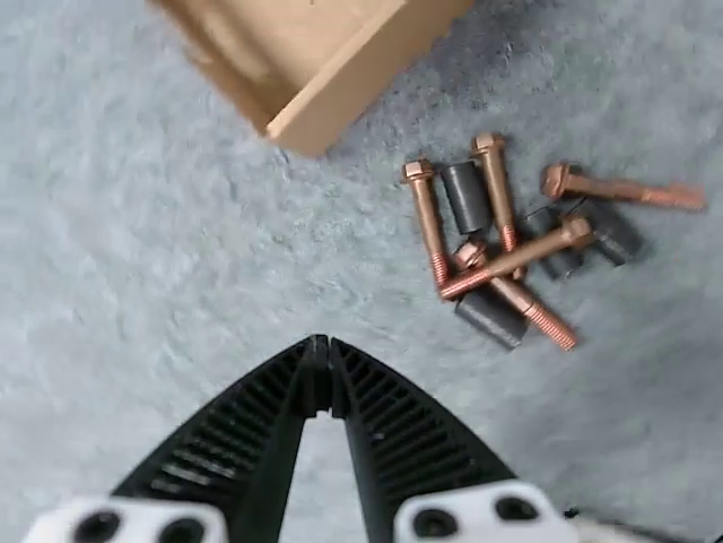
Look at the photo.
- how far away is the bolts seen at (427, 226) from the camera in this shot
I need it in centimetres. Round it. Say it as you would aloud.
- Twenty-seven centimetres.
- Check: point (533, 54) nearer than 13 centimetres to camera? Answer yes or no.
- No.
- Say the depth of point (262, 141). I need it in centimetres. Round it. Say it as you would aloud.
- Twenty-nine centimetres.
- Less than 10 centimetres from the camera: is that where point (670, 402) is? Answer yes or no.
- No.
